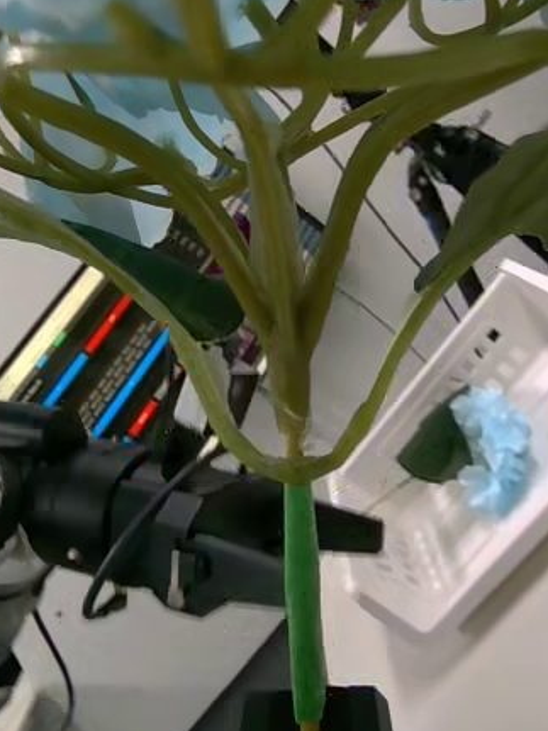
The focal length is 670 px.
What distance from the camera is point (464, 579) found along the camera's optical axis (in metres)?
0.691

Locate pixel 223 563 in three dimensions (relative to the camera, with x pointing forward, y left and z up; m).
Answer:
(0.330, 0.025, -0.099)

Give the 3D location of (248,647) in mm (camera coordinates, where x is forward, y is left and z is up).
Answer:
(2852, 109, -1216)

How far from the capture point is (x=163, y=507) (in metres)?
0.347

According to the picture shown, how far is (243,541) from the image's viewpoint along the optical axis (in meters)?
0.339

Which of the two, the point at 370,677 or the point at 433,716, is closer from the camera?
the point at 433,716

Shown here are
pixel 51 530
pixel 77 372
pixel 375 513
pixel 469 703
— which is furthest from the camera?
pixel 77 372

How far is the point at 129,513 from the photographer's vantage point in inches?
14.54

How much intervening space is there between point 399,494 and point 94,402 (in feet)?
4.245

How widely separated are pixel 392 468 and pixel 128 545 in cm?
57.2

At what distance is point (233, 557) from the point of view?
1.073 feet

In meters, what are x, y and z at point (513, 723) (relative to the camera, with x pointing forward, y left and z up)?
(0.541, -0.200, -0.300)

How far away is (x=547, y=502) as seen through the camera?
23.58 inches

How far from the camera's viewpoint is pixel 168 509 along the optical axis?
344 mm

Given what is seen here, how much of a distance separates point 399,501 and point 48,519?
0.574m

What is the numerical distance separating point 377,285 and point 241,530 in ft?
6.496

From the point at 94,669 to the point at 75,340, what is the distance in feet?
5.364

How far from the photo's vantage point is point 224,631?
9.232 feet

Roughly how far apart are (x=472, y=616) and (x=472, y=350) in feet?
1.059

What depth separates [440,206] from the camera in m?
1.136

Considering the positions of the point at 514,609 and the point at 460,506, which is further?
the point at 460,506

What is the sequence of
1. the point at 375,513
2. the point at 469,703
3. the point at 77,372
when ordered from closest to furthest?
the point at 469,703
the point at 375,513
the point at 77,372
